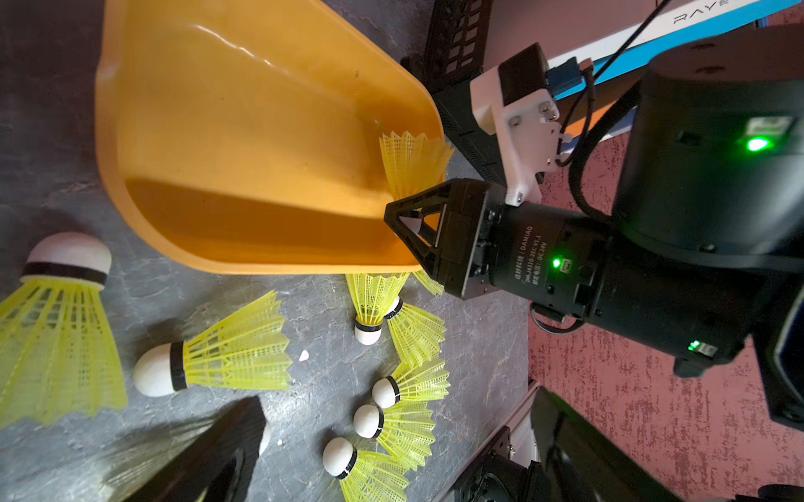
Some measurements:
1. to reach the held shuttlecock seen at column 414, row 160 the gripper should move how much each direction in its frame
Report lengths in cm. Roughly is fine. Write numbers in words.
Right one centimetre, then up four centimetres, then forward eighteen centimetres
